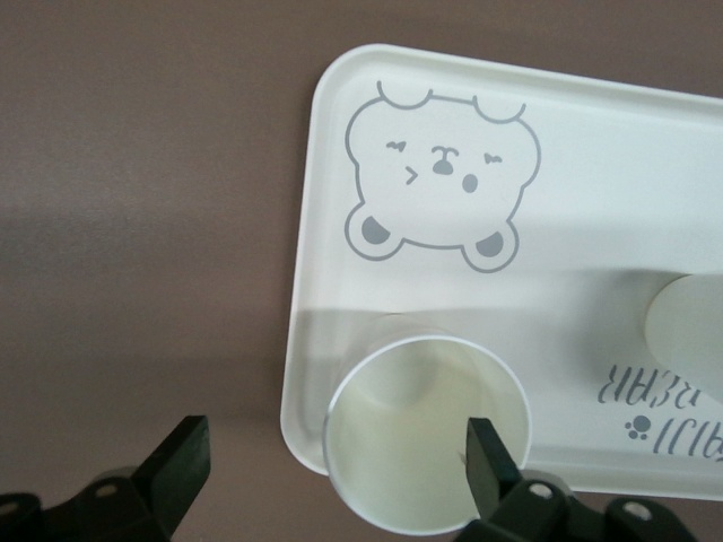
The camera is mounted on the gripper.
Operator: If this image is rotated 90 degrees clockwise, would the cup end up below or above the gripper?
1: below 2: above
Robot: 1: below
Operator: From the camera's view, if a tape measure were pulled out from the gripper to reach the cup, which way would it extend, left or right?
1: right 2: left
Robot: 1: right
